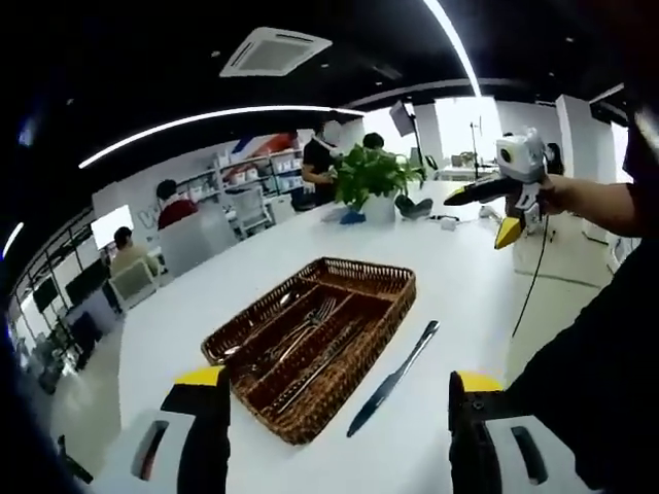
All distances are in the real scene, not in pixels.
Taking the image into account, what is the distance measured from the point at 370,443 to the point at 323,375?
12.5 cm

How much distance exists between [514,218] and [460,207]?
31.75 inches

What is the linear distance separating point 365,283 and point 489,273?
0.958ft

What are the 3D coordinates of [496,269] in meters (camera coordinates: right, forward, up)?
(0.363, 0.418, -0.007)

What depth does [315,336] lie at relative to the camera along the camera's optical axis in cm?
31.8

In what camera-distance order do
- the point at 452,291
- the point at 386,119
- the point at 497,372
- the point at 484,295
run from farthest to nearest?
the point at 386,119 → the point at 452,291 → the point at 484,295 → the point at 497,372

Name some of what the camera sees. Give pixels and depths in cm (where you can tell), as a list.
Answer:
- wicker tray (386, 309)
- knife (391, 379): 26.2 cm

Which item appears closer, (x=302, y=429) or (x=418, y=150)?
(x=302, y=429)

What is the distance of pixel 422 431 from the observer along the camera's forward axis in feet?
0.60

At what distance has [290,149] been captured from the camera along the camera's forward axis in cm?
475.9

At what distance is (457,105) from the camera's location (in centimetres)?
308.3

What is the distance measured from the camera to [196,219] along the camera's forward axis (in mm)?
1019

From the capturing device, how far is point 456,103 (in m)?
3.08

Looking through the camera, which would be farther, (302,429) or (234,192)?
(234,192)

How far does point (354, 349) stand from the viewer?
320mm

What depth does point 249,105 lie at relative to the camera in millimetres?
2888

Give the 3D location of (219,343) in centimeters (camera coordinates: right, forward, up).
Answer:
(-23.0, 34.5, -14.5)

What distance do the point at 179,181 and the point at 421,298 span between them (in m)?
4.96
